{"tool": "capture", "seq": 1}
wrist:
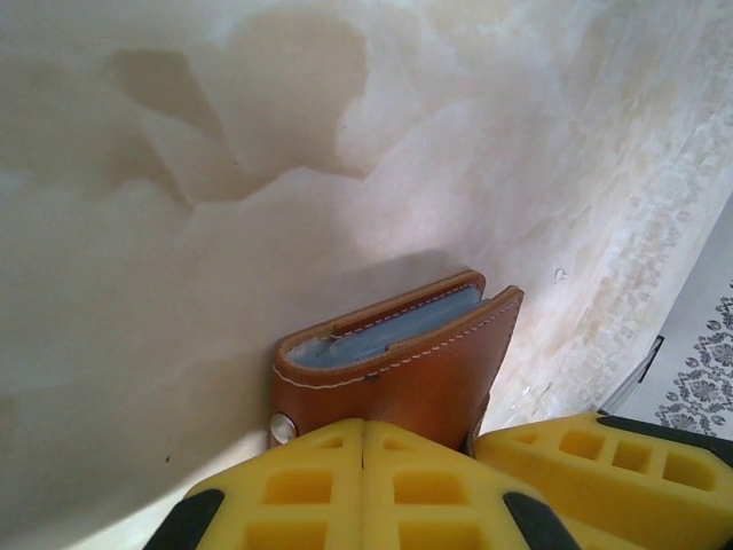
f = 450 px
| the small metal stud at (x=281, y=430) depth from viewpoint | 0.09 m |
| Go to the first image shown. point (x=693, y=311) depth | 0.56 m |
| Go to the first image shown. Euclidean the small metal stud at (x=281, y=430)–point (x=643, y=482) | 0.09 m |
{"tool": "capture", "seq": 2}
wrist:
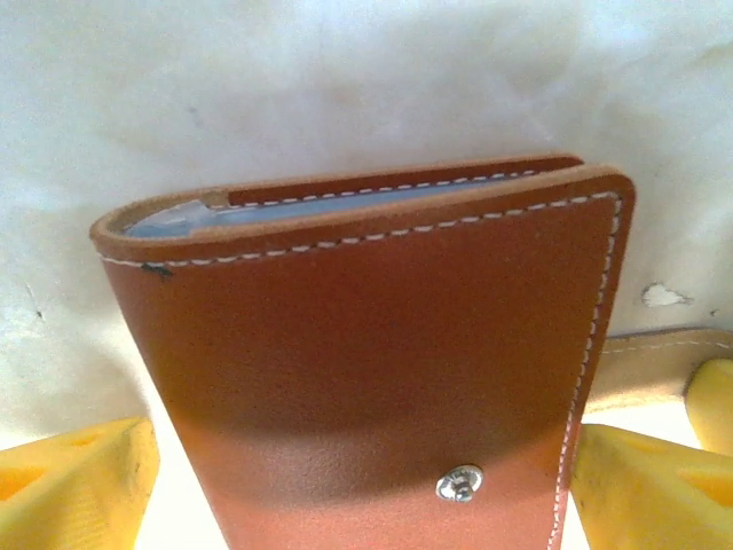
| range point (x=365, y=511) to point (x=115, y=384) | 0.06 m |
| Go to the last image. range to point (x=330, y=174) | 0.07 m |
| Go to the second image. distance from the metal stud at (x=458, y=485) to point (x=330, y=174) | 0.06 m |
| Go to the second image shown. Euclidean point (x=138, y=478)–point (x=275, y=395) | 0.04 m |
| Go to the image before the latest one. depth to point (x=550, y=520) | 0.06 m |
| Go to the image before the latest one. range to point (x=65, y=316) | 0.06 m |
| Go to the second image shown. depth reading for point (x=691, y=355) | 0.10 m |
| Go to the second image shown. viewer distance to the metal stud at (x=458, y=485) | 0.08 m |
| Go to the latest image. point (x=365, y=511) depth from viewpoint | 0.08 m |
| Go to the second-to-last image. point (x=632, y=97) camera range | 0.16 m |
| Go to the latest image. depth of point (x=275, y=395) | 0.06 m |
